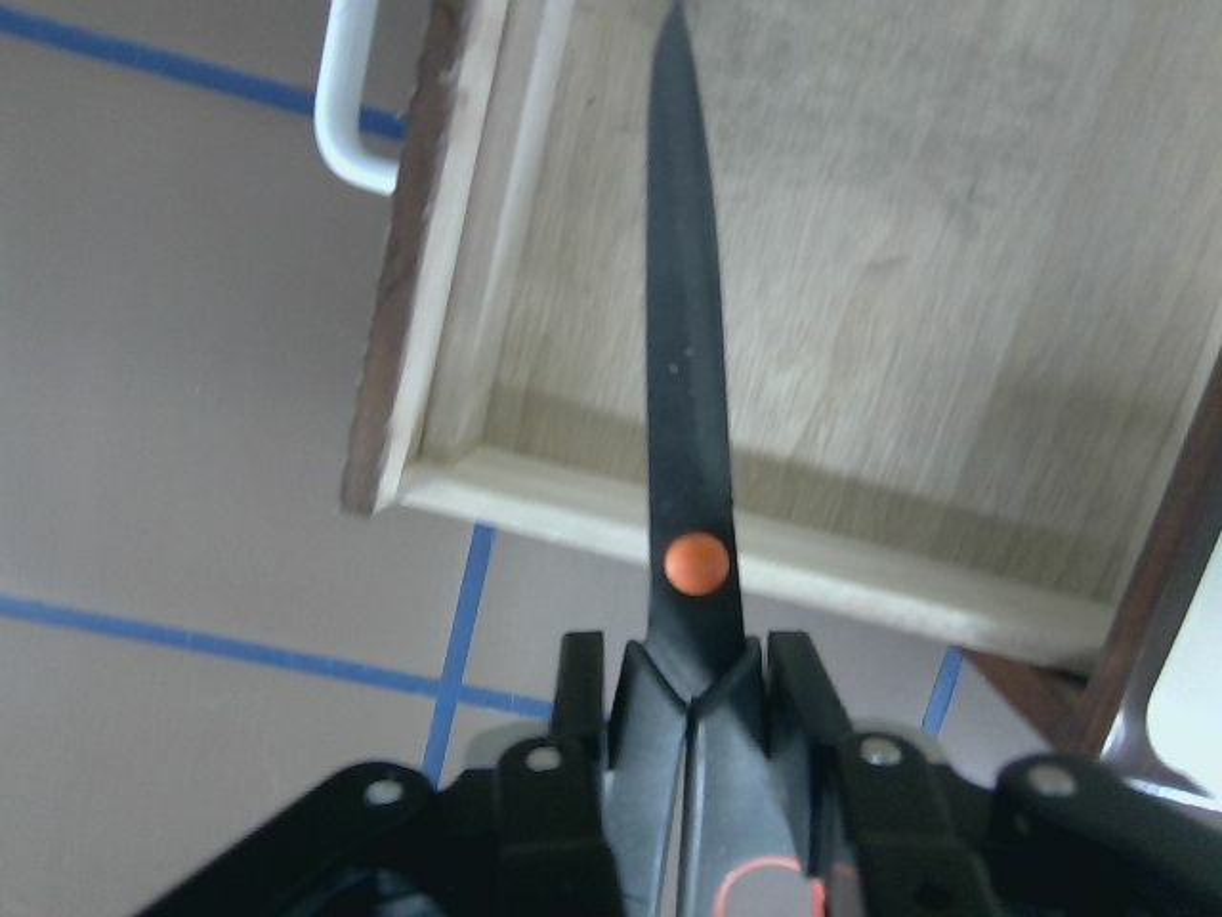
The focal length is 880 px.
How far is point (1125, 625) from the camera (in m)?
0.23
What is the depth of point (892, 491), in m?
0.32
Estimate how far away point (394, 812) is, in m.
0.10
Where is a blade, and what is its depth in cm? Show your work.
Pixel: (694, 640)
Opposite edges: (656, 50), (699, 692)
Span in the image = √((699 − 656)² + (692 − 50)²) = 643 px
Real span ≈ 10.8 cm
Depth = focal length × real span ÷ span in the image = 880 × 10.8 ÷ 643 = 14.8 cm
